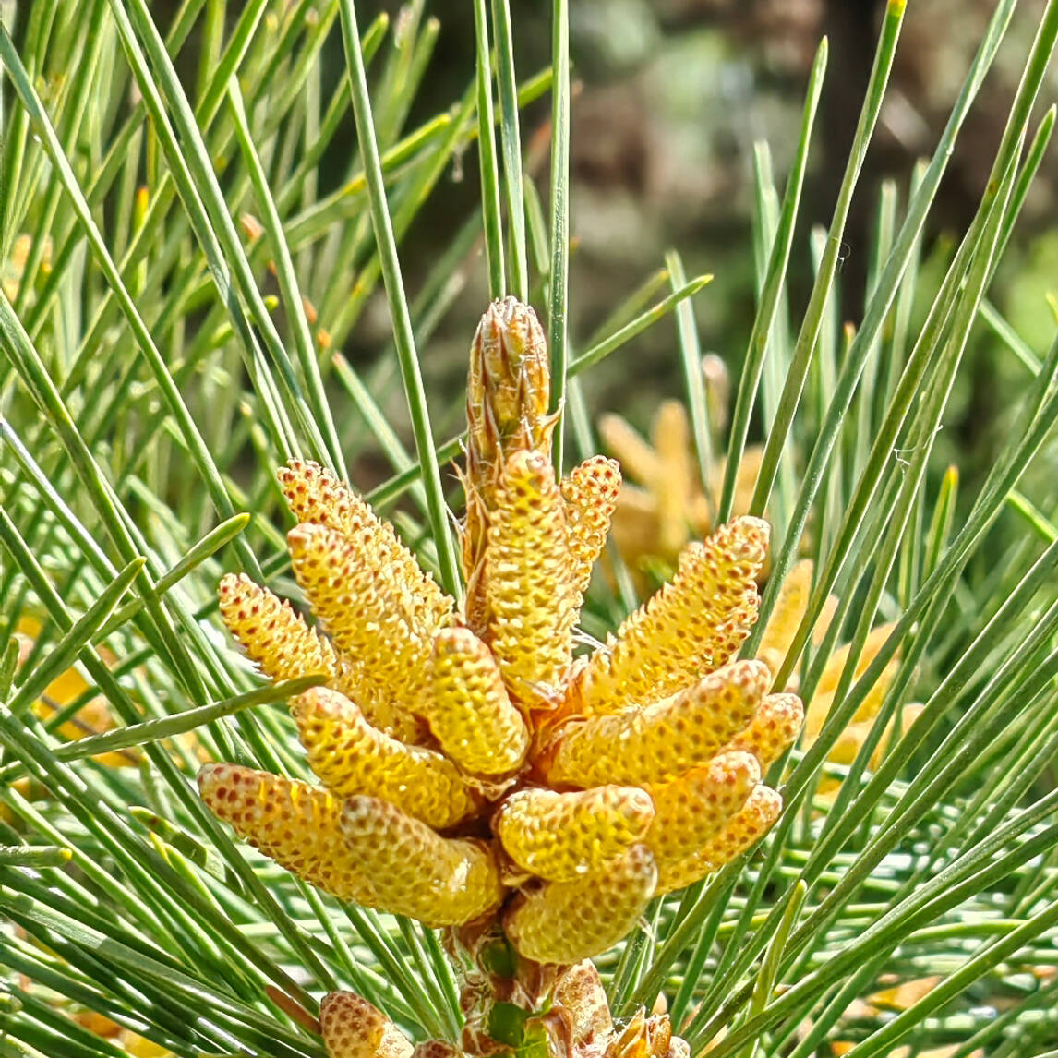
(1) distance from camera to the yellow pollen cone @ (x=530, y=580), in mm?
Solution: Close to 214 millimetres.
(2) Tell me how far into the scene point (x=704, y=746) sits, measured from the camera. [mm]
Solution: The camera is 208 millimetres from point (x=704, y=746).
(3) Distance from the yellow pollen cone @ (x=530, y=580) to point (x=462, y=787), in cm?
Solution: Roughly 1.9 centimetres.
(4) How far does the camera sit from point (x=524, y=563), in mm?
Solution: The depth is 212 millimetres.
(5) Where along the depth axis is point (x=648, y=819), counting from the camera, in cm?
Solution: Maybe 20.5 centimetres.
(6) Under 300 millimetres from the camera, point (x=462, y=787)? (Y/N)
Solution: Y.
